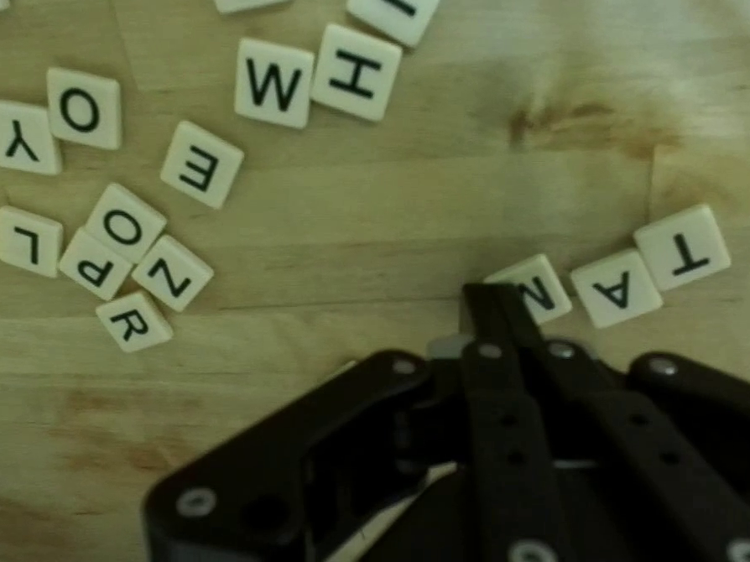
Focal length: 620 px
How broad is the tile at 615,286? Maybe 1.8 centimeters.
So how far away from us is the tile at 615,286 in this picture? I'd say 16.6 centimeters.
